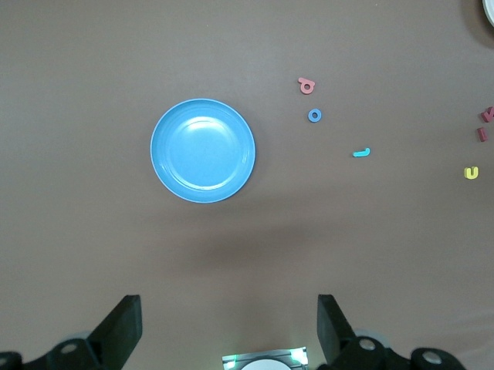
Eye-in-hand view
In the gripper's forward direction, the gap from the tips to the blue plate located at (203, 146) measures 42.6 centimetres.
Before approaching the blue plate located at (203, 146), the arm must first move 8.0 centimetres to the left and 10.6 centimetres up.
